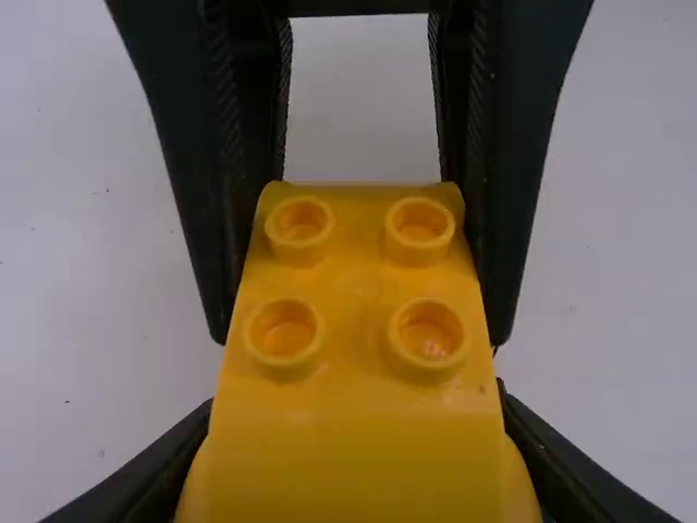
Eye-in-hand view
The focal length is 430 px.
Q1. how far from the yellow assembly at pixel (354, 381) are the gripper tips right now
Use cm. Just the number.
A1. 4.6

